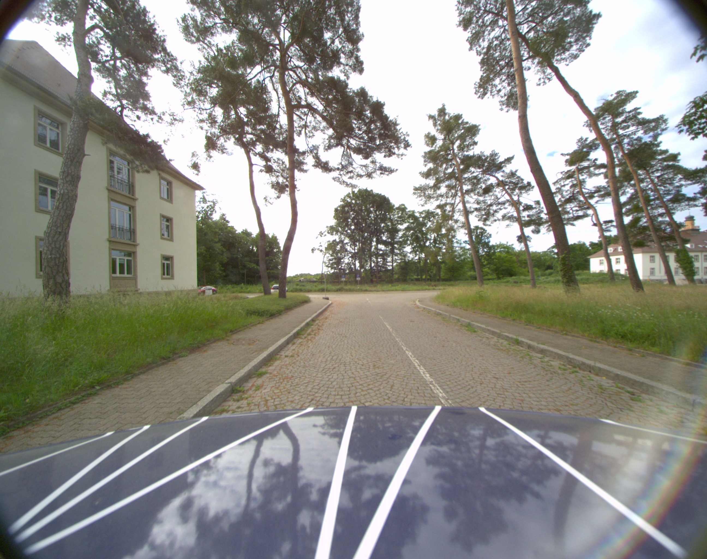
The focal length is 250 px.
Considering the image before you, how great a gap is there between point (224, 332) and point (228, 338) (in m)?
0.25

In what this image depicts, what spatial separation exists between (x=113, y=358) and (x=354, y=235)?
7159 centimetres

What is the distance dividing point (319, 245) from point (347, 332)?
233ft

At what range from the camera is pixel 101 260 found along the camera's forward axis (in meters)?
16.5

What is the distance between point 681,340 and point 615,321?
3.97ft

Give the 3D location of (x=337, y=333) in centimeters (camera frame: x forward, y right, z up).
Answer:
(843, -58, -174)

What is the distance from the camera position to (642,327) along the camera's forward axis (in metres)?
5.80

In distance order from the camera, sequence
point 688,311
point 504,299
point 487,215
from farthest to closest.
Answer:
point 487,215, point 504,299, point 688,311

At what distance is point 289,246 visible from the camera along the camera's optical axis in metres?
16.4

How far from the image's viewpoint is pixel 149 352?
4754 mm

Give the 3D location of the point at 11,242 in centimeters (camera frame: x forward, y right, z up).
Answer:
(1217, -1685, 194)

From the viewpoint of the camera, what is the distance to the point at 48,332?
4072mm

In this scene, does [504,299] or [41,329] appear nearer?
[41,329]

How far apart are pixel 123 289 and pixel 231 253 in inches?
2104

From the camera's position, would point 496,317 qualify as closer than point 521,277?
Yes

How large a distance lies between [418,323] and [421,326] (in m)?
0.58

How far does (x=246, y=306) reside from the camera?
11497 millimetres

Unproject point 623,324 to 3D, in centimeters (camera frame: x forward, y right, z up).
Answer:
(578, 626, -99)

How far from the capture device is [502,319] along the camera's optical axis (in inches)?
368

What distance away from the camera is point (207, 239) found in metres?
50.4

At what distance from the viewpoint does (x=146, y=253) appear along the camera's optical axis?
20.0 meters

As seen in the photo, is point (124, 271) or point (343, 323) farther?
point (124, 271)

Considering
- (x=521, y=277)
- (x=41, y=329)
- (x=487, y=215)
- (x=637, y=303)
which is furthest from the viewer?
(x=521, y=277)
